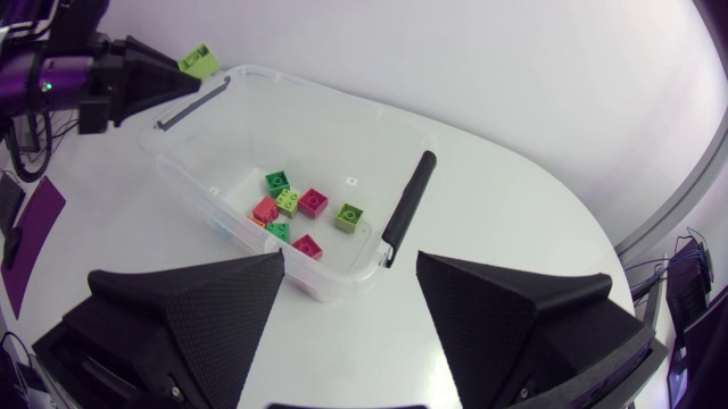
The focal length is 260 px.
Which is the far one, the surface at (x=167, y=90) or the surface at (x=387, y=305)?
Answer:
The surface at (x=387, y=305)
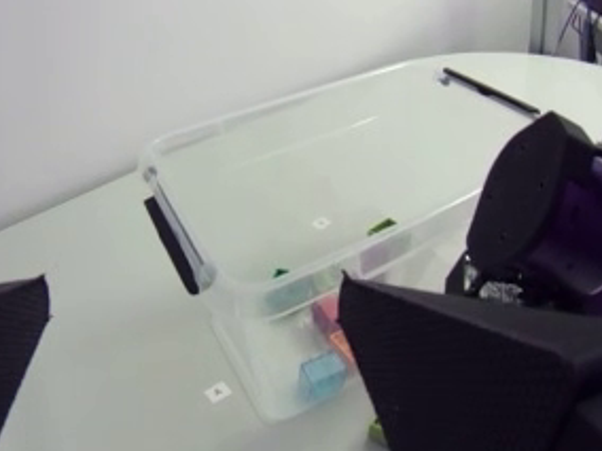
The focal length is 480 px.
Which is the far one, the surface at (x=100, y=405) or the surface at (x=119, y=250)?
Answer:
The surface at (x=119, y=250)
